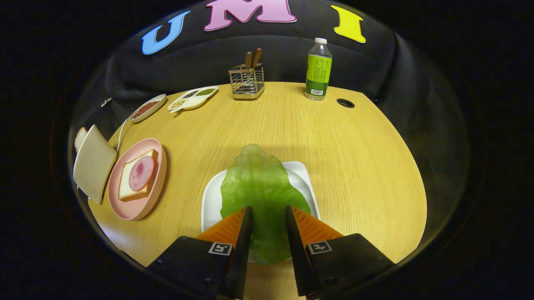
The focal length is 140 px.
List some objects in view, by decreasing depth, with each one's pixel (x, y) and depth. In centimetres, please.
- white divided plate: [193, 102], 35.4 cm
- metal wire basket: [245, 83], 32.3 cm
- green labeled bottle: [319, 58], 22.7 cm
- white divided plate: [298, 175], 17.9 cm

